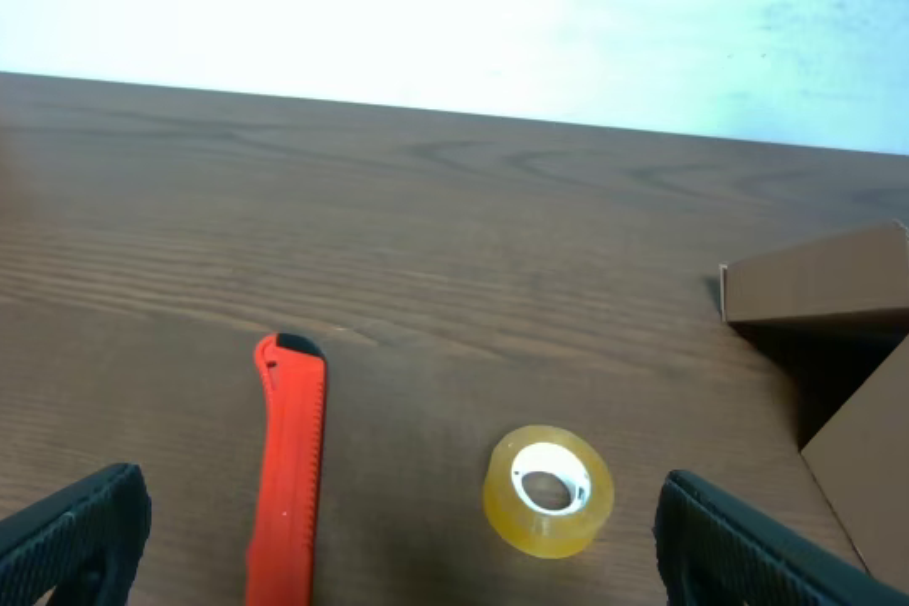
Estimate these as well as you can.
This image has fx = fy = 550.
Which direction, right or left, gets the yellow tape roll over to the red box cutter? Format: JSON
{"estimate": "left"}
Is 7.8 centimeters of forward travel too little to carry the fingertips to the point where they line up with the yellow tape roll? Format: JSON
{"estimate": true}
